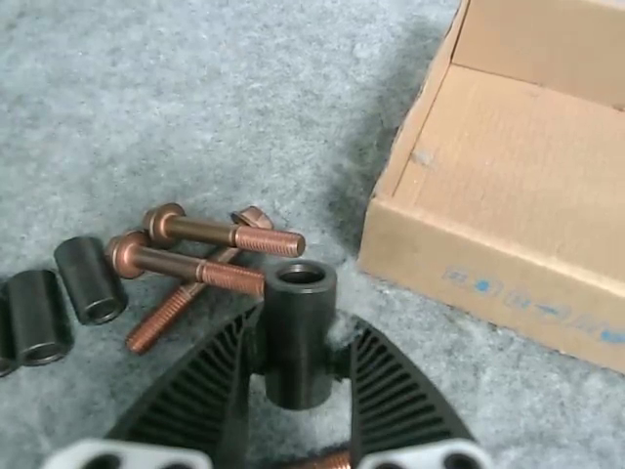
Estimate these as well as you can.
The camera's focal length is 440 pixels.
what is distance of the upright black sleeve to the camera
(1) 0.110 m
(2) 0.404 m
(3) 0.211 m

(1) 0.110 m

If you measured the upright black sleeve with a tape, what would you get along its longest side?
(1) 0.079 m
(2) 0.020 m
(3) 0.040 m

(3) 0.040 m

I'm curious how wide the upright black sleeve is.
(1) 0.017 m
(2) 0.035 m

(1) 0.017 m

